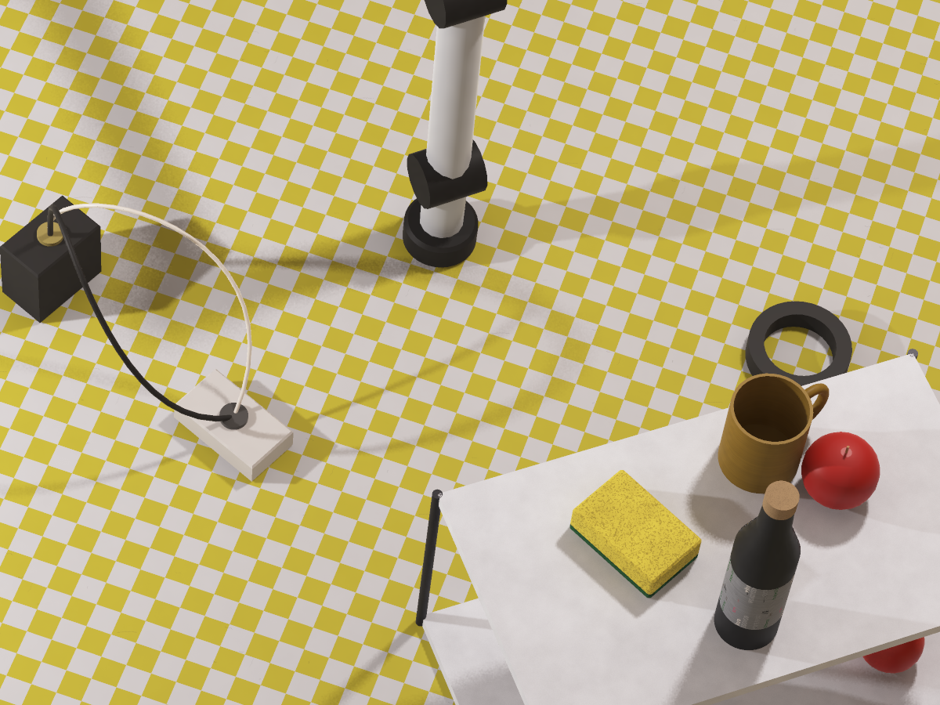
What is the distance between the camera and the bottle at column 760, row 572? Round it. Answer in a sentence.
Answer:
The camera is separated from the bottle at column 760, row 572 by 3.3 m.
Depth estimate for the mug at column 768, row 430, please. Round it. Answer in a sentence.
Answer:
The camera's distance to the mug at column 768, row 430 comes out to 3.6 m.
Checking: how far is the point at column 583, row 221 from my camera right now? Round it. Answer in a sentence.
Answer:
The distance between the lens and the point at column 583, row 221 is 4.0 m.
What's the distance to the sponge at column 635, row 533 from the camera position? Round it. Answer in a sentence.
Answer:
Seen from the camera, the sponge at column 635, row 533 lies at a depth of 3.4 m.
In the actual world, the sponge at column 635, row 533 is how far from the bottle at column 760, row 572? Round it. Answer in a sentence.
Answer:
distance from the sponge at column 635, row 533 to the bottle at column 760, row 572 is roughly 0.2 m
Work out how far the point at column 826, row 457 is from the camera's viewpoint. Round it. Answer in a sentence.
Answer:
Looking through the camera, the point at column 826, row 457 is about 3.5 m away.
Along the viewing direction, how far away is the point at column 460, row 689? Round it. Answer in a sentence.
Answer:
The distance from the camera to the point at column 460, row 689 is 3.7 m.
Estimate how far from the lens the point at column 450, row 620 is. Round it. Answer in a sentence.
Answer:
In camera coordinates, the point at column 450, row 620 has a depth of 3.7 m.
